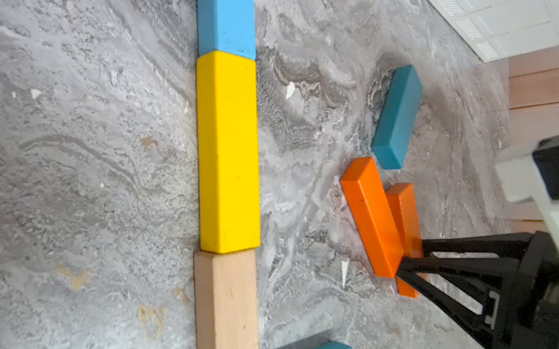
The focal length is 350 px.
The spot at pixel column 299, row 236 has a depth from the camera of 237 millimeters.
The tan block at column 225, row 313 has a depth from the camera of 163 millimeters.
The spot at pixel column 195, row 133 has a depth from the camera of 170 millimeters.
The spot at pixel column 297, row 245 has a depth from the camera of 235 millimeters.
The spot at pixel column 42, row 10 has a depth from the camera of 113 millimeters.
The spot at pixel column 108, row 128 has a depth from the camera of 133 millimeters.
